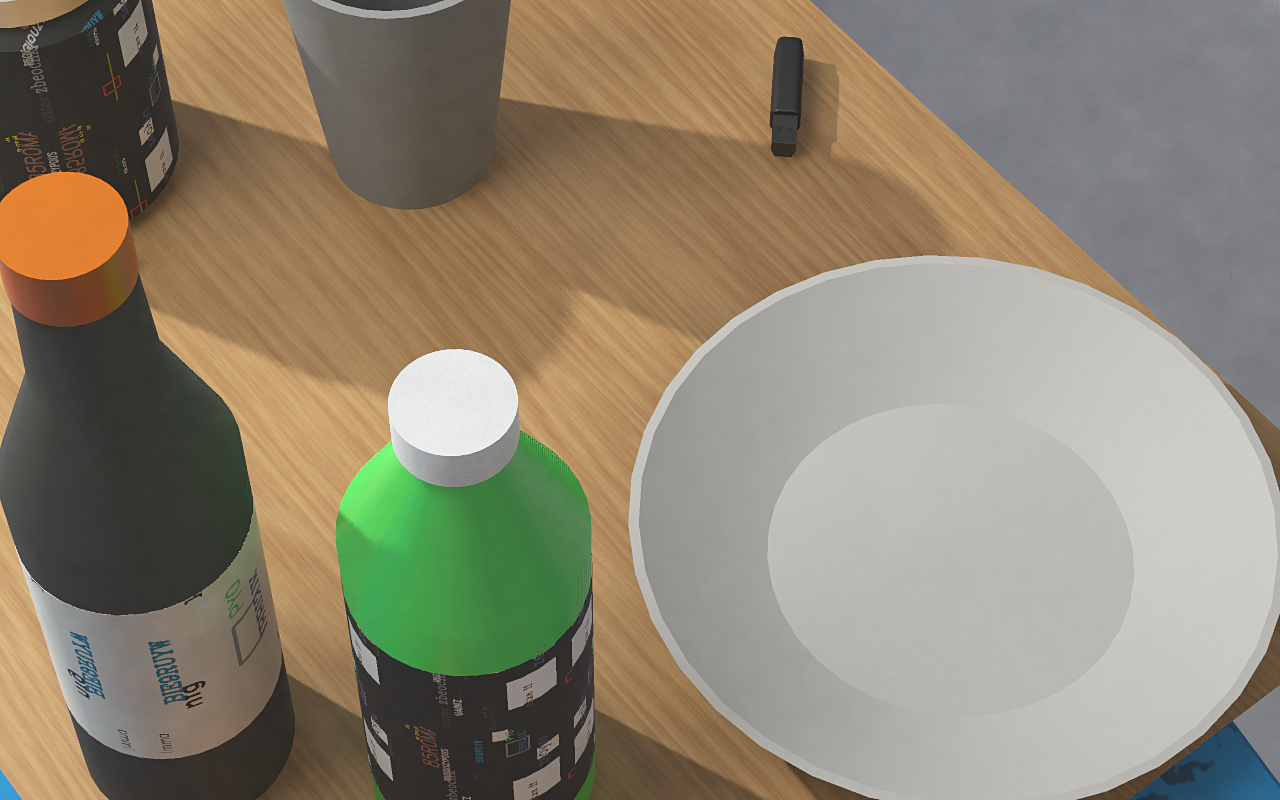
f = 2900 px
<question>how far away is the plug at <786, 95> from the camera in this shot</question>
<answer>37.1 inches, roughly.</answer>
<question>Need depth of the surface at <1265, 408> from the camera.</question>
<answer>Roughly 77.2 inches.</answer>
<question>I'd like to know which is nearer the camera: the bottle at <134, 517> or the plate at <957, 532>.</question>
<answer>the bottle</answer>
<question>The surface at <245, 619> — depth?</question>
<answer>I'd say 29.2 inches.</answer>
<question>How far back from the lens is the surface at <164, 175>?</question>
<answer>Approximately 36.3 inches.</answer>
